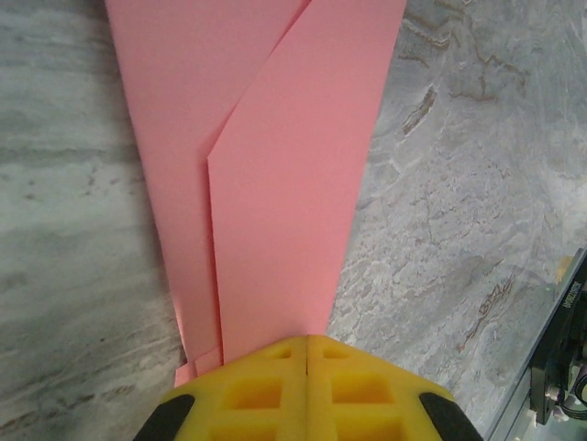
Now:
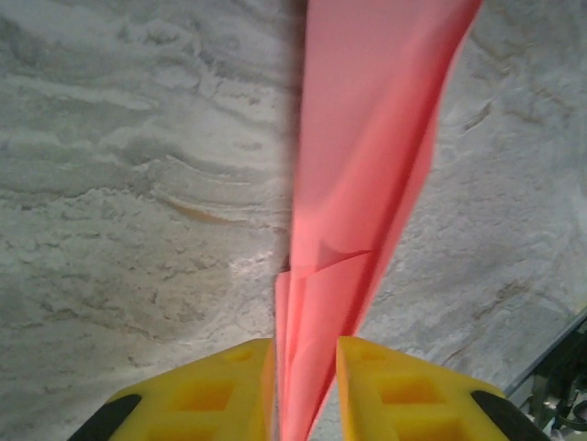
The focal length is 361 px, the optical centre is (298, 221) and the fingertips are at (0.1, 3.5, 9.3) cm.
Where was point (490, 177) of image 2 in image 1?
[448, 183]
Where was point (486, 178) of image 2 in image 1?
[444, 186]
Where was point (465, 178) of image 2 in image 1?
[417, 195]
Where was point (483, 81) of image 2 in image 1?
[418, 62]
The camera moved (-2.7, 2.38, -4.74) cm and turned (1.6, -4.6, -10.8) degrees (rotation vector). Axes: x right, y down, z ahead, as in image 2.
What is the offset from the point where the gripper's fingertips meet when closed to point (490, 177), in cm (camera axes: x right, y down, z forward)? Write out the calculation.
Same point in image 1: (448, 183)
Lens distortion: small
Without the rotation = (448, 183) rotated by (-1.6, 4.6, 10.8) degrees = (487, 224)
Shift in y = 224 - 177 = 47 px
Pixels from centre = 224 - 221 = 3 px
Depth = (focal length * move down - pixels from centre * move ahead) / shift = (361 * 2.38 - 3 * (-4.74)) / 47 = (859.18 - (-14.22)) / 47 = 873.4 / 47 = 18.6 cm
Right of the camera = (x - centre x) * depth / focal length = (490 - 298) * 18.6 / 361 = 9.9 cm
Down from the camera = (y - centre y) * depth / focal length = (177 - 221) * 18.6 / 361 = -2.3 cm
From the fingertips = (right, down, depth) - fingertips = (9.9, -2.3, 18.6) - (0.1, 3.5, 9.3) = (9.8, -5.8, 9.3) cm
Is that point where the fingertips would close? no
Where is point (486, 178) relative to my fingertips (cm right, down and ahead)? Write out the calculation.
Same point in image 1: (444, 186)
Lens distortion: small
Without the rotation = (444, 186) rotated by (-1.6, 4.6, 10.8) degrees = (482, 227)
Shift in y = 227 - 178 = 49 px
Pixels from centre = 227 - 221 = 6 px
Depth = (focal length * move down - pixels from centre * move ahead) / shift = (361 * 2.38 - 6 * (-4.74)) / 49 = (859.18 - (-28.44)) / 49 = 887.62 / 49 = 18.1 cm
Right of the camera = (x - centre x) * depth / focal length = (486 - 298) * 18.1 / 361 = 9.4 cm
Down from the camera = (y - centre y) * depth / focal length = (178 - 221) * 18.1 / 361 = -2.2 cm
From the fingertips = (right, down, depth) - fingertips = (9.4, -2.2, 18.1) - (0.1, 3.5, 9.3) = (9.3, -5.7, 8.8) cm
Is that point where the fingertips would close? no
